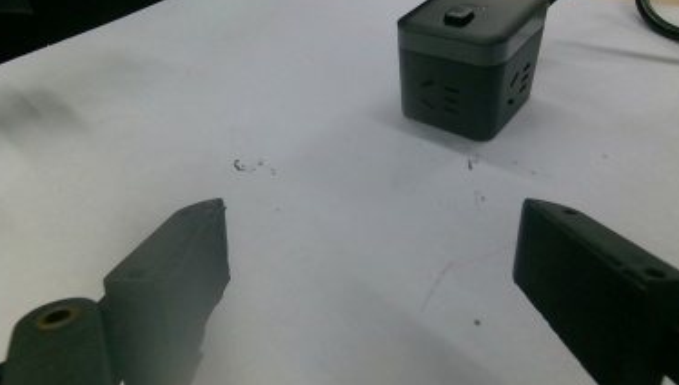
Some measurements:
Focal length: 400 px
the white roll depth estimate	white roll not found
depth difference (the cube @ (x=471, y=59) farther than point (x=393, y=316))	3 cm
